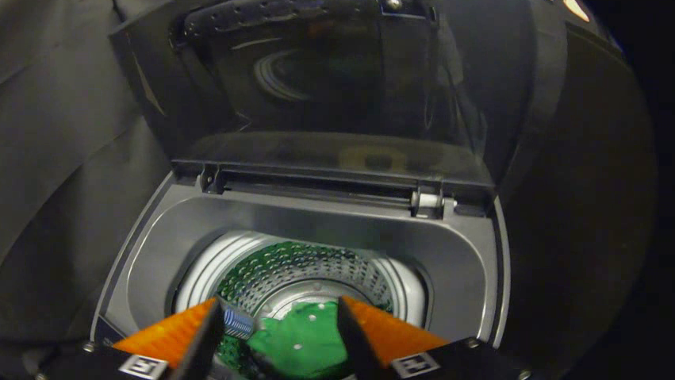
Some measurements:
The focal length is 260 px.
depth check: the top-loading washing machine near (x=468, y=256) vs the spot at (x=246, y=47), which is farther top-loading washing machine near (x=468, y=256)
